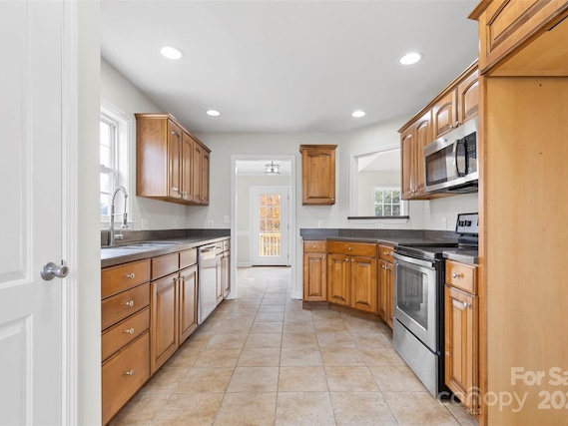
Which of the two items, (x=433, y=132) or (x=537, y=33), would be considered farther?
(x=433, y=132)

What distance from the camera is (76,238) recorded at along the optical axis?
109cm

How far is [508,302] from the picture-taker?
140 cm

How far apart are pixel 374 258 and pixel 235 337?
5.50ft

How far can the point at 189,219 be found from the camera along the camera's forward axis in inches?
174

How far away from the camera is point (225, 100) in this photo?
3.23m

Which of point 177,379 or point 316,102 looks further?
point 316,102

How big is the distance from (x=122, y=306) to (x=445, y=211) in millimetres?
2961

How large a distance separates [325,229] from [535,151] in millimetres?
3022

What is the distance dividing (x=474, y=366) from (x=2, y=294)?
203 cm

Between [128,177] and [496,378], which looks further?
[128,177]

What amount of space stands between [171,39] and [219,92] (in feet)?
2.99

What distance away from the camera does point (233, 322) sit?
3.30 metres

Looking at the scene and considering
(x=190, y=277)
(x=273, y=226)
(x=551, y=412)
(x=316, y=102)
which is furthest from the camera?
(x=273, y=226)

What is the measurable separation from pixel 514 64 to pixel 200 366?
275 centimetres

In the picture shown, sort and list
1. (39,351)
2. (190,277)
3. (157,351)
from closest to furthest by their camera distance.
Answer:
(39,351) < (157,351) < (190,277)

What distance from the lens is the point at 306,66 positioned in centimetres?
250

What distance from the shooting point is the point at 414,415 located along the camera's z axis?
167 cm

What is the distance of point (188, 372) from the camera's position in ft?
7.25

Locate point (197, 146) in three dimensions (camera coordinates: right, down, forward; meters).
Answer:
(-1.13, -0.88, 3.84)

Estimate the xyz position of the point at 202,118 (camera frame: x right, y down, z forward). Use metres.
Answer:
(-1.06, -1.24, 3.82)

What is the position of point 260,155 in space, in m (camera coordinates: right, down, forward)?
(-0.36, -0.88, 4.43)

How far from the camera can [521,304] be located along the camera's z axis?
139 cm
